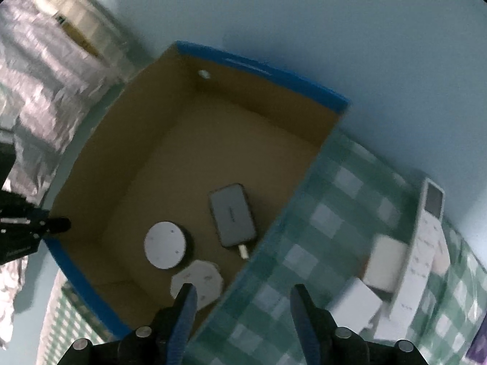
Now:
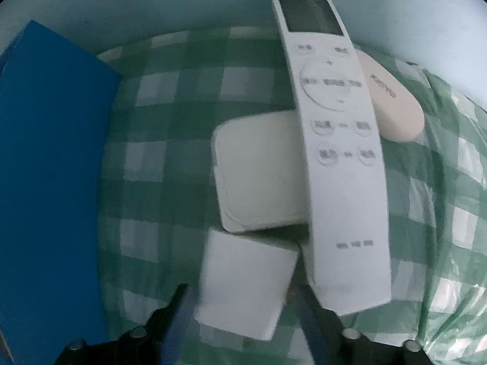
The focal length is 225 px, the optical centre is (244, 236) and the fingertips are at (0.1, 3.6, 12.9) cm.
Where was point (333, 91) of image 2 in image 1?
[424, 247]
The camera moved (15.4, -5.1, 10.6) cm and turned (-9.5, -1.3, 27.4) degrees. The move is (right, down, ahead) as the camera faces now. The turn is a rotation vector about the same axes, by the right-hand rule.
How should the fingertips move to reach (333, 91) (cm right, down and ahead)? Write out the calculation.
Same point in image 1: (424, 247)
Lens distortion: too large to triangulate
Depth ≈ 8.7 cm
Right of the camera ≈ 4.3 cm
Down from the camera ≈ -7.1 cm
From the fingertips = (right, down, depth) − fingertips = (4.3, -7.1, 8.7) − (0.1, 3.6, 12.9) = (4.2, -10.7, -4.2) cm
If I closed now, would that point be between the fingertips? no
